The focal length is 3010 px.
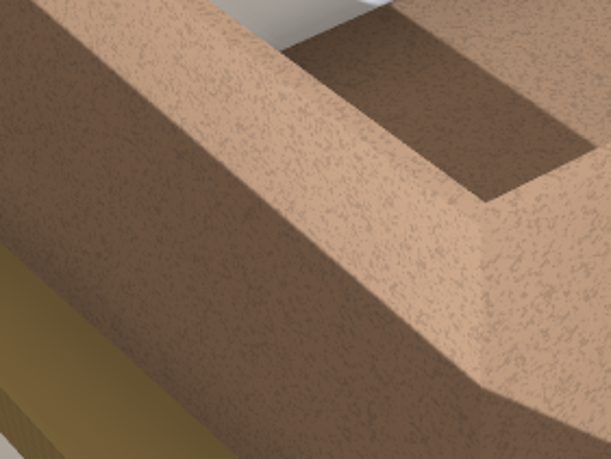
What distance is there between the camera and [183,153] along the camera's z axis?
943mm

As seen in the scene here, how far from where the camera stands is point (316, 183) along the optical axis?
2.886 ft

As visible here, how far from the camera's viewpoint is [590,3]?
120.0 centimetres

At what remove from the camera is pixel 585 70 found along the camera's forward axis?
1.163 m

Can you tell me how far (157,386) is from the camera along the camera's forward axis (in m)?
1.030

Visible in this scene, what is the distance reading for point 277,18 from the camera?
1130 mm
